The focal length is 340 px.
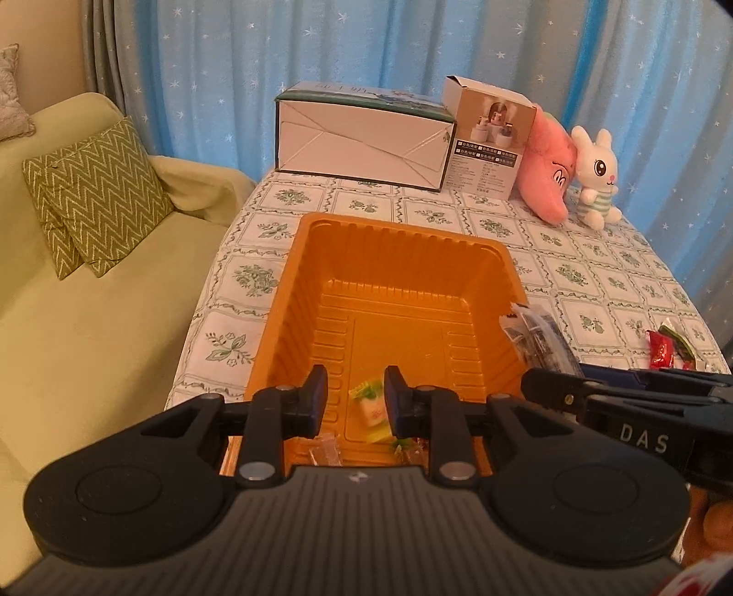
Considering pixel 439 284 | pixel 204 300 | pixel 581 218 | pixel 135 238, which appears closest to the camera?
pixel 204 300

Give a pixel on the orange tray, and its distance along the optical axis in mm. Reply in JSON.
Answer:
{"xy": [394, 239], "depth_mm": 338}

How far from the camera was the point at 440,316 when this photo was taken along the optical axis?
0.347 m

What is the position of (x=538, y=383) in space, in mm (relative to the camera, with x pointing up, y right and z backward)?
(-51, 99, -162)

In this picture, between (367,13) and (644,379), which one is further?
(367,13)

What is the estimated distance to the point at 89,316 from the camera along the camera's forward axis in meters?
0.668

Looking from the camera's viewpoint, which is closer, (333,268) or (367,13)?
(333,268)

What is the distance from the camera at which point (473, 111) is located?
1.519ft

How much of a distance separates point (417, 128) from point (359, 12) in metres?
0.454

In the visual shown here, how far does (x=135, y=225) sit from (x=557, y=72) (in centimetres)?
118.1

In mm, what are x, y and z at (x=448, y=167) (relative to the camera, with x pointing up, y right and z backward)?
(205, 154, -535)

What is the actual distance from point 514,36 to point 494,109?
340 millimetres

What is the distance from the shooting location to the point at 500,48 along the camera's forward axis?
595 mm

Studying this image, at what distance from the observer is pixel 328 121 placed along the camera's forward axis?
473 millimetres

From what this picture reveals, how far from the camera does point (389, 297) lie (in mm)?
357

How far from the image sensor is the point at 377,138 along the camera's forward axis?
0.489 metres

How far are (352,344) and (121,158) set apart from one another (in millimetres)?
962

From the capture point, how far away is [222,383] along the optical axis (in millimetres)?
260
